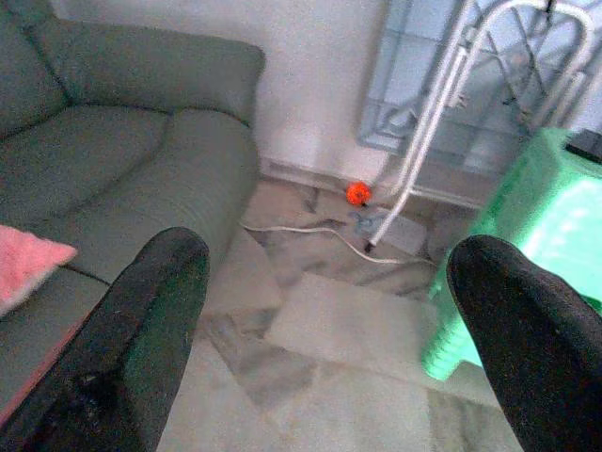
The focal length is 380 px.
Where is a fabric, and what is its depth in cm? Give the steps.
Position in the image: (109, 65)
Endpoints: (46, 58), (256, 82)
Apparent size = sqrt((256 - 46)^2 + (82 - 58)^2) = 211 px
Real size: about 48.1 cm
Distance from the camera = focal length * real size / apparent size = 380 * 48.1 / 211 = 86.6 cm
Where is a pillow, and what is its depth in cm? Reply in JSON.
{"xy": [30, 258], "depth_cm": 44.4}
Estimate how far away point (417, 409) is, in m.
0.840
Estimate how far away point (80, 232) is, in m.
0.548
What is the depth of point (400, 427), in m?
0.805
